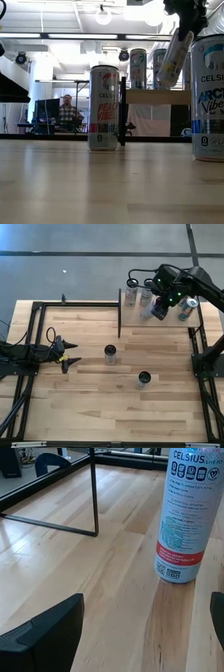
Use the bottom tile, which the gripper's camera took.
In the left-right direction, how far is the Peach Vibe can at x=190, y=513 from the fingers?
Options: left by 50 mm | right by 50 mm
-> right by 50 mm
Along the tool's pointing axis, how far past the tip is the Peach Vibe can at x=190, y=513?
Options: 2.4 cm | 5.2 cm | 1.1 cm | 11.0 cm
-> 11.0 cm
